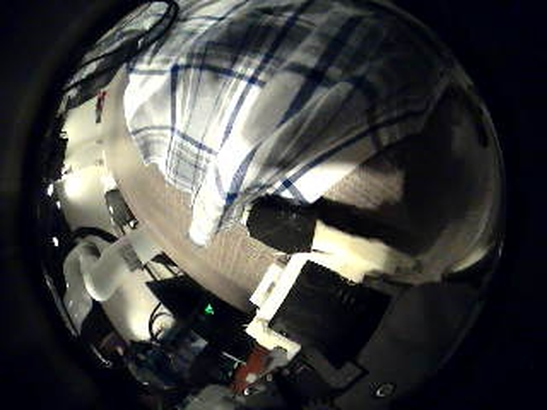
1. Seen from the camera, which is farther off, point (229, 286) or point (197, 173)? Return JSON.
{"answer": "point (229, 286)"}
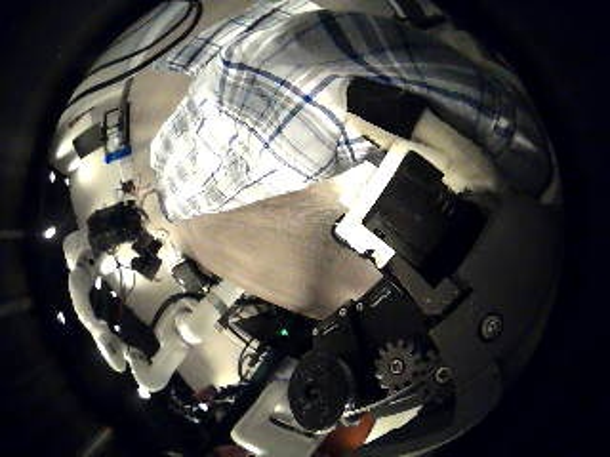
2. Seen from the camera, which is farther off, point (292, 292) or point (317, 221)? Return JSON.
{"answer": "point (292, 292)"}
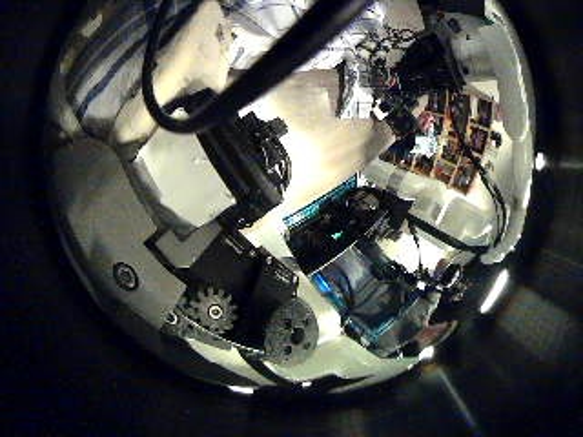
3. Seen from the camera, which is farther off, point (387, 135) or point (379, 161)? Return JSON.
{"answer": "point (379, 161)"}
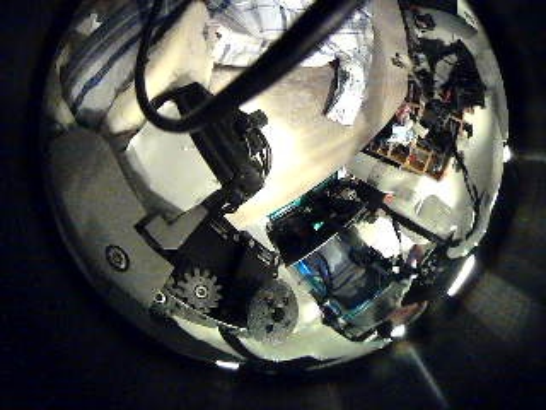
4. Seen from the camera, which is farther off, point (277, 84) or point (246, 45)? Return JSON.
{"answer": "point (277, 84)"}
